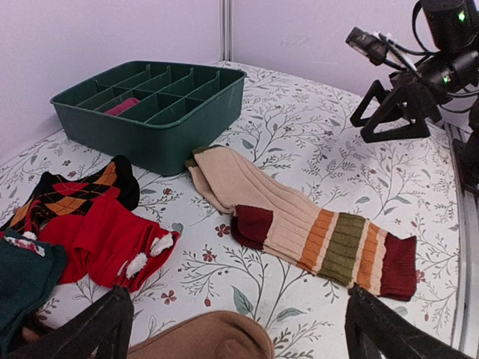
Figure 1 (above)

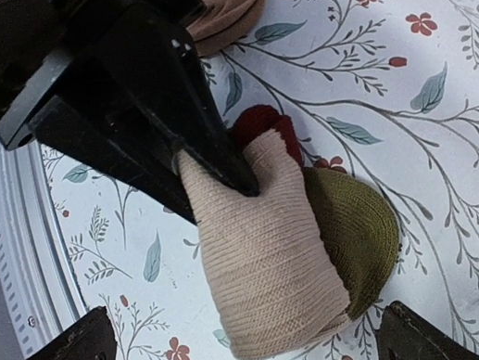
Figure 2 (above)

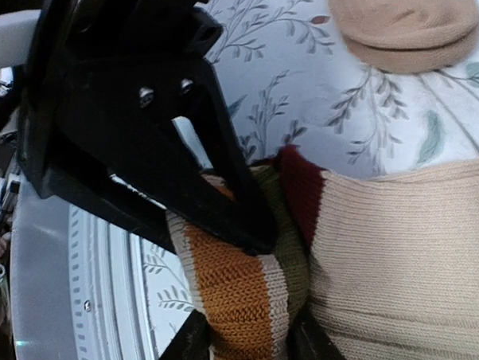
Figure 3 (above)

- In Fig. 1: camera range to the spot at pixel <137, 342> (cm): 17
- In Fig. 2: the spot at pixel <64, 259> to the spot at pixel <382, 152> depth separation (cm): 8
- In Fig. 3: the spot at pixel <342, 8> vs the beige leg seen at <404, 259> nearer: beige leg seen at <404, 259>
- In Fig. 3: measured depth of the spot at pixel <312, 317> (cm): 8
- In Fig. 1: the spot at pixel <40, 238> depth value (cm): 23
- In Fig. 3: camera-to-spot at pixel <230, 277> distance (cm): 8
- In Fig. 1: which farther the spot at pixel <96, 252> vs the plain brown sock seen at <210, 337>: spot at pixel <96, 252>
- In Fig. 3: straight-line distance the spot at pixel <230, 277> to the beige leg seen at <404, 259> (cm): 6
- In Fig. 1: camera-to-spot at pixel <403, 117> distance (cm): 30
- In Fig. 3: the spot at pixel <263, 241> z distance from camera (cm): 8
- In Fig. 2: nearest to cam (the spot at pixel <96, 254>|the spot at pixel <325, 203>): spot at pixel <325, 203>
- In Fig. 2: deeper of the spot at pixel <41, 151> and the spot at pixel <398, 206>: spot at pixel <41, 151>
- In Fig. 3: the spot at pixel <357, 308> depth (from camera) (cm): 8
